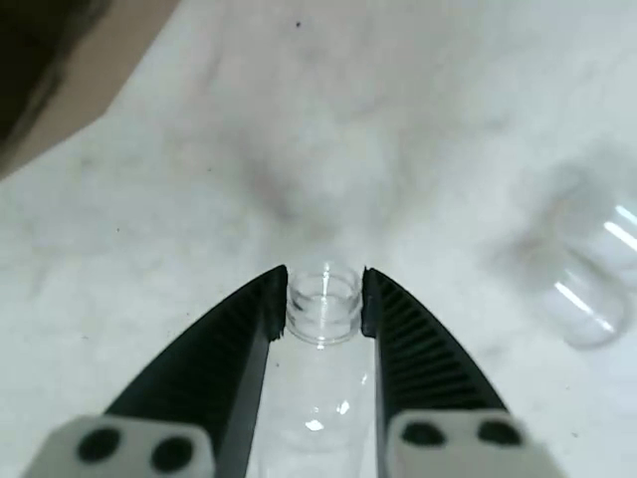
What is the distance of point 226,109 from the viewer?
0.124 metres

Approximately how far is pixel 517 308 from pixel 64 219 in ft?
0.470

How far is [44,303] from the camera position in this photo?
0.505 feet

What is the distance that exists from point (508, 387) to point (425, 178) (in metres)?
0.079

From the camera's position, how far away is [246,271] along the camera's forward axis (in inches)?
5.65

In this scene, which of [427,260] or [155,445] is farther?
[427,260]

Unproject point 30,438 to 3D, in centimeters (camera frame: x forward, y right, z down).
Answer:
(18.5, -12.3, 8.3)

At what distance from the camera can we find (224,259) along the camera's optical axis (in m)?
0.142

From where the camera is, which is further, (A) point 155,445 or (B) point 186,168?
(B) point 186,168

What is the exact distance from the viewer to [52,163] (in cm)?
13.4

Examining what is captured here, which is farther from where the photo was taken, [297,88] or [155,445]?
[297,88]

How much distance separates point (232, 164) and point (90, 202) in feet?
0.154

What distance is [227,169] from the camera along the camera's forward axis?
131 mm

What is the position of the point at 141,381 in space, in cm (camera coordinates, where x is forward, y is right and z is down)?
(9.0, -3.7, 2.8)

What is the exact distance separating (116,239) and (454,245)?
104 millimetres

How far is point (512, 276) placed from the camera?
0.440ft

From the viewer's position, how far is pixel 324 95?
12.1 cm

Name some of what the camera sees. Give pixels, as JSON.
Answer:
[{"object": "clear bottle", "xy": [323, 303]}]
